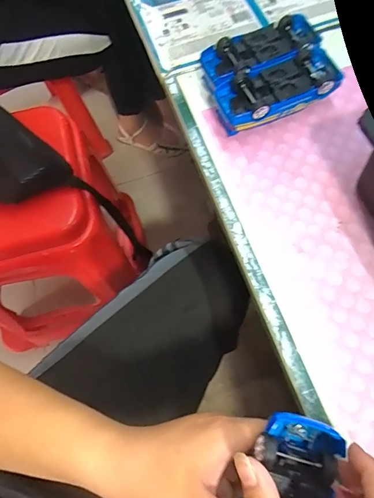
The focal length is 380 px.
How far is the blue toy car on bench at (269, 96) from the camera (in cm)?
41.1
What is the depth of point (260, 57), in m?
0.41
